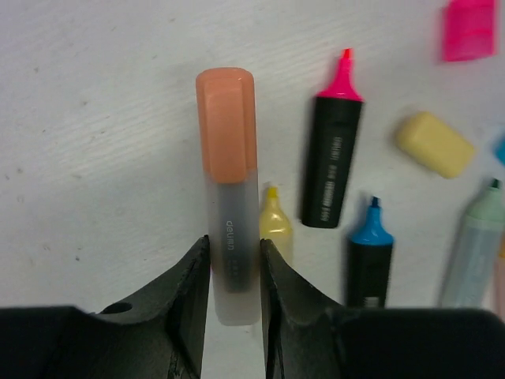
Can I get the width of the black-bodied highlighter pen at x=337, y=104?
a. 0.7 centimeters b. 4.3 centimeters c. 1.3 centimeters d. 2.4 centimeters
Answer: d
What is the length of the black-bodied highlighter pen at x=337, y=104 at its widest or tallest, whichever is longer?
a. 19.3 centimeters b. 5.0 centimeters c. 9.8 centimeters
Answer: c
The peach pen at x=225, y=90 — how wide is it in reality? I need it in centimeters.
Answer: 2.1 centimeters.
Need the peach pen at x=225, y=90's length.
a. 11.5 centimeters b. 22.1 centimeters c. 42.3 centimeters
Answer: a
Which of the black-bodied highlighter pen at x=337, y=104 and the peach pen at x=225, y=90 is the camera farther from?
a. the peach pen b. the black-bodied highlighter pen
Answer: b
